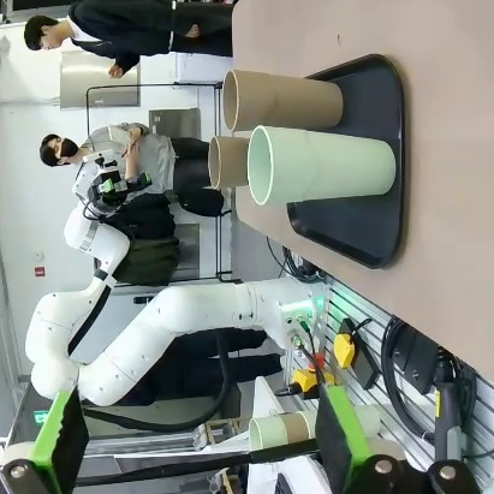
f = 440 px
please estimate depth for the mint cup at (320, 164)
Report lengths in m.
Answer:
0.43 metres or so.
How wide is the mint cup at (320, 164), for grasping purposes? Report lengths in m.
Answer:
0.07 metres, roughly.
